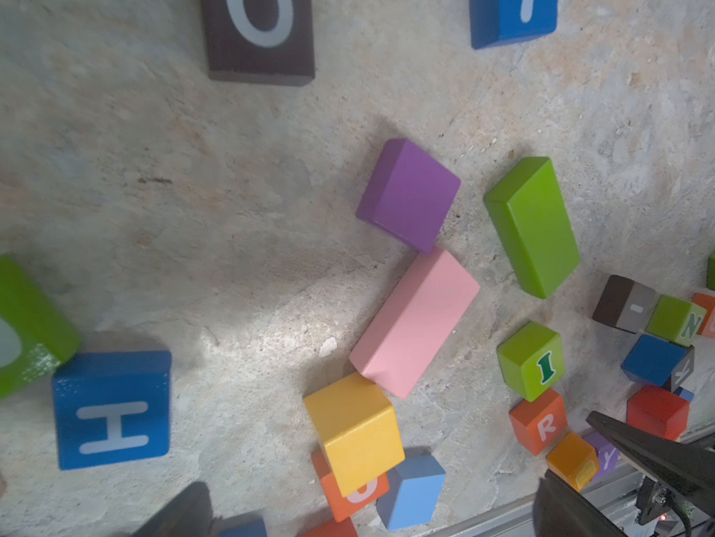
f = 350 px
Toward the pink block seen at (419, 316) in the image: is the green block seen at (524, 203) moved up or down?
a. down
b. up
a
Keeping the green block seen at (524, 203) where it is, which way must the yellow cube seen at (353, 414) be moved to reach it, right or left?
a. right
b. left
a
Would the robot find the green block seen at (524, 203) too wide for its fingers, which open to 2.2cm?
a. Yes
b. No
a
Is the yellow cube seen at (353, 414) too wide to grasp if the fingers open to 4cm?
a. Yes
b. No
b
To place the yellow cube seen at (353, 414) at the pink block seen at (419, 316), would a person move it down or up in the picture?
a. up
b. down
a
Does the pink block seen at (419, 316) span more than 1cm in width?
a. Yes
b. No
a
